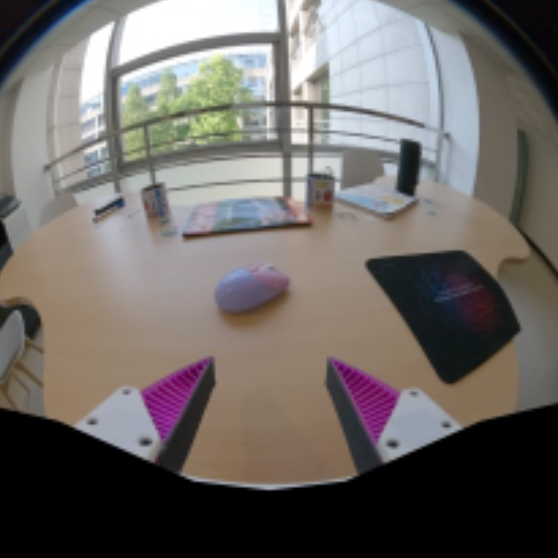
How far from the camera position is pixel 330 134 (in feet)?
5.345

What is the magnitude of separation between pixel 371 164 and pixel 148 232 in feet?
4.643

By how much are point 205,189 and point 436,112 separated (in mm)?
2366

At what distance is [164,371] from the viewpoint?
0.220 m

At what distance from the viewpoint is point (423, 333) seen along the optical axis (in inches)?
9.98

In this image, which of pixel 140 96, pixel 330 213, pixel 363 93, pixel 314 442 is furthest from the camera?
pixel 363 93

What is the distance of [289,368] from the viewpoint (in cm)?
23.0

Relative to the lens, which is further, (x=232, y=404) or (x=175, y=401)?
(x=232, y=404)

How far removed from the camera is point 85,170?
1506 mm

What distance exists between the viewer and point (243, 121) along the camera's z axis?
59.97 inches

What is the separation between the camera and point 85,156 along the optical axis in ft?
4.645

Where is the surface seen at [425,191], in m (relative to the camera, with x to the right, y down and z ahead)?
(0.633, -0.366, 0.824)

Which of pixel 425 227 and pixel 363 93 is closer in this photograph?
pixel 425 227

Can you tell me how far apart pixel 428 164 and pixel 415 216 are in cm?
188.9

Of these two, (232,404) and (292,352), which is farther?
(292,352)

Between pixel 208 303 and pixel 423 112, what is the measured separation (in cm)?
267.4

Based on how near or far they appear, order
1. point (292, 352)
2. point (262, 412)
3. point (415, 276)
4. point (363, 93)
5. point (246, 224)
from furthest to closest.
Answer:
point (363, 93) > point (246, 224) > point (415, 276) > point (292, 352) > point (262, 412)

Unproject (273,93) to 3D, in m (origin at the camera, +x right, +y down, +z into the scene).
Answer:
(-0.026, -1.404, 1.400)

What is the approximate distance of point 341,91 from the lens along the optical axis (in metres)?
1.487

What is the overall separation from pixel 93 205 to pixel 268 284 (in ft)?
3.307

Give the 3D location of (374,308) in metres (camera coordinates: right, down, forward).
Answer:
(0.126, 0.040, 0.295)

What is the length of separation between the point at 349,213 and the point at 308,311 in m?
0.362

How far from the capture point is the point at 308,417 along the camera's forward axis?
186 mm
